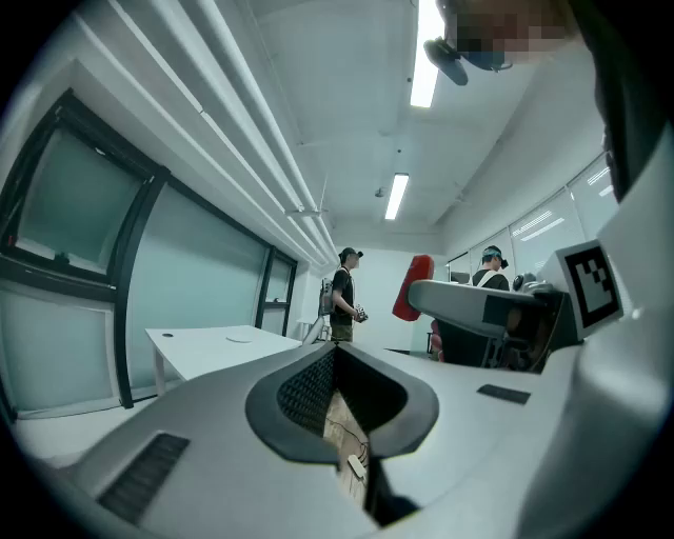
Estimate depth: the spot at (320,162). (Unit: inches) approximately 89.6 inches
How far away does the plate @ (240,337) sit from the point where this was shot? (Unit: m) approximately 0.955 meters
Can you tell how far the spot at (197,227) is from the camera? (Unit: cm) approximately 110.2 centimeters
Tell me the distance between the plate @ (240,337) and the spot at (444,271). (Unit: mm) approximately 4320 millimeters
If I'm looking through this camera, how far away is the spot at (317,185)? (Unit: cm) approximately 272.1 centimeters
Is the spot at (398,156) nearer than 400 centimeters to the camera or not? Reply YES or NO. YES
